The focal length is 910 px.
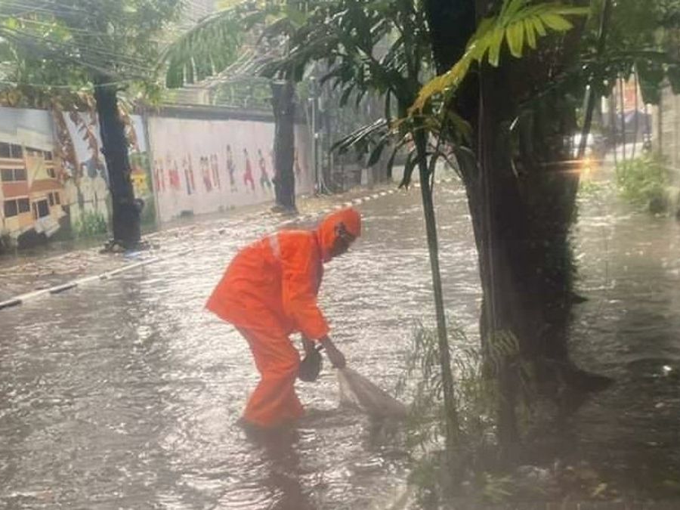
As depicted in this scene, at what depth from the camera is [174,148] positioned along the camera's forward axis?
23708 millimetres

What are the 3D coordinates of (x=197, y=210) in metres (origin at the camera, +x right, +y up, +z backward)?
(-3.87, 1.21, -24.96)

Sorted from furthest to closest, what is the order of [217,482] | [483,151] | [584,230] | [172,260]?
[172,260], [584,230], [217,482], [483,151]

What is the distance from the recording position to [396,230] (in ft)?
60.0

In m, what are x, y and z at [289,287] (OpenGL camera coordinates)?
(-0.28, -0.18, -5.15)

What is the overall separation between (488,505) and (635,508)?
59 centimetres

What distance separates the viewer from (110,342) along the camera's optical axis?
878 centimetres

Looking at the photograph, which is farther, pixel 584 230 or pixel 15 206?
pixel 15 206

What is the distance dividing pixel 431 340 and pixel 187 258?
39.2 ft

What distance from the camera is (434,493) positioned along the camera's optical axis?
4.00m

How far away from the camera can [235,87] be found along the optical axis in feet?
86.1

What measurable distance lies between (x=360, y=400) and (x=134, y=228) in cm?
1237

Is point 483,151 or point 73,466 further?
point 73,466

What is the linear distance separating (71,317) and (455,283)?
14.4 feet

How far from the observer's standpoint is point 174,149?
23.7m

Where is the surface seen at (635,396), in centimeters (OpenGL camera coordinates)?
(173, -83, -531)

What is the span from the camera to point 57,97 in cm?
1807

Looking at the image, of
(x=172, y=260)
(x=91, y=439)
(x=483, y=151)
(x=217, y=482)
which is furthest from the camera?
(x=172, y=260)

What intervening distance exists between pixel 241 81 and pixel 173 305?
33.7 feet

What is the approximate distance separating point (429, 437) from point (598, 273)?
4845mm

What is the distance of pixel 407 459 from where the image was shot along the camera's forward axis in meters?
4.73

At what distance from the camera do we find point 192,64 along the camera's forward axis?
5378 mm

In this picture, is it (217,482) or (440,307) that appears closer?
(440,307)
